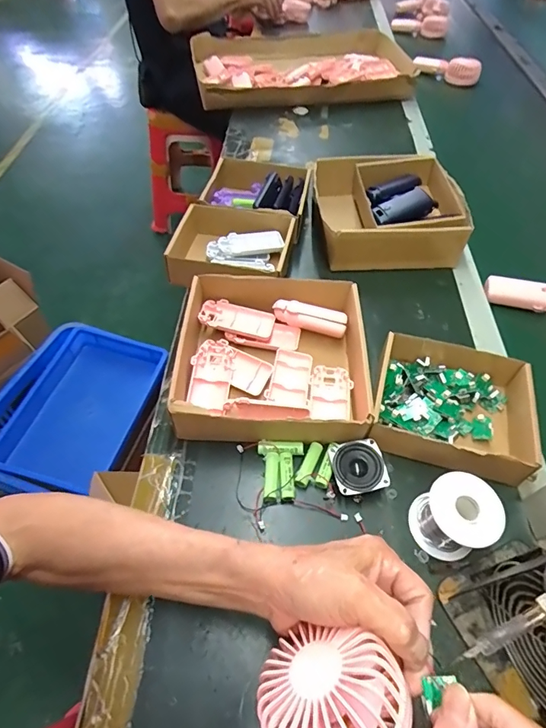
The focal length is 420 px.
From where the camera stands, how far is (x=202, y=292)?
0.551 meters

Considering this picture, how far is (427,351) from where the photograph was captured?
517mm

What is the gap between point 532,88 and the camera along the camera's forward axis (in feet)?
3.392

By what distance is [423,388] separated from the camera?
50.1 centimetres

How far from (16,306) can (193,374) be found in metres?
0.968

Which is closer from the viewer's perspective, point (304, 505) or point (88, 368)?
point (304, 505)

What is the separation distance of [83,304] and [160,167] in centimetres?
58.4

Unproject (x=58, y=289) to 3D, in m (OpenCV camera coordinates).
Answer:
(-0.723, -0.250, 1.419)

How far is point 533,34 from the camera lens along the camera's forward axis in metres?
1.631

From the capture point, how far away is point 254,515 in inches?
16.70

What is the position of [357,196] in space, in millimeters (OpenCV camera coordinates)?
(150, -297, 750)

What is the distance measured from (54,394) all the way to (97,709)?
0.720 metres

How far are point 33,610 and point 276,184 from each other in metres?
0.992

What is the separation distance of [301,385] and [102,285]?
4.038ft

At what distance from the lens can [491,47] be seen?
1224mm

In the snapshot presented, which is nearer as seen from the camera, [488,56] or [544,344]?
[544,344]

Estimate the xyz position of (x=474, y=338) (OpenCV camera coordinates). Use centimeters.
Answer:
(27.6, -3.5, 58.0)

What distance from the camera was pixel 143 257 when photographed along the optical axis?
62.32 inches

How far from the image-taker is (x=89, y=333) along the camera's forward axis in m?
1.024

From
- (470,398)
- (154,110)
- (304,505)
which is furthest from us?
(154,110)

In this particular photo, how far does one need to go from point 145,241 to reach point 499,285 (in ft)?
4.284

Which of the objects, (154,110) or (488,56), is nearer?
(488,56)

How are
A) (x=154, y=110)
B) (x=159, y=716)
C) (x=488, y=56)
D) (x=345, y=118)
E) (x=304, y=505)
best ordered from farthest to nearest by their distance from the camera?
(x=154, y=110) > (x=488, y=56) > (x=345, y=118) > (x=304, y=505) > (x=159, y=716)
